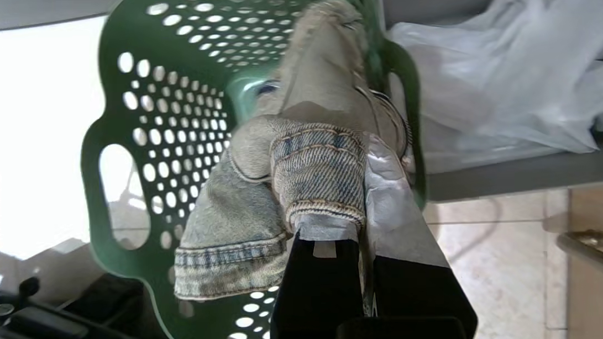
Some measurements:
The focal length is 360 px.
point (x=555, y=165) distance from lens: 15 in
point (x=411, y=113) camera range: 11 in
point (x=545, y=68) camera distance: 16 in
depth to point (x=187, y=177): 19 in
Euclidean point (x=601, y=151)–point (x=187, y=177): 20 in
